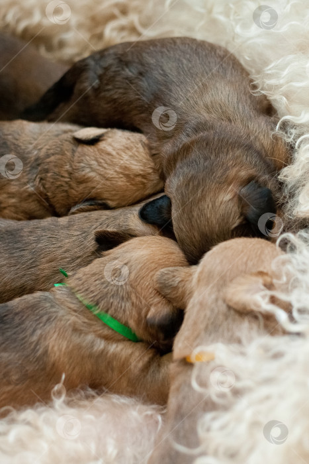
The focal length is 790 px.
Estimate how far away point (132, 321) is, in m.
0.421
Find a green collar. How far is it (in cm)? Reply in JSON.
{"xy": [104, 315], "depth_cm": 42.5}
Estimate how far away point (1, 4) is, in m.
0.541
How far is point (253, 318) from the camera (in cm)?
37.5
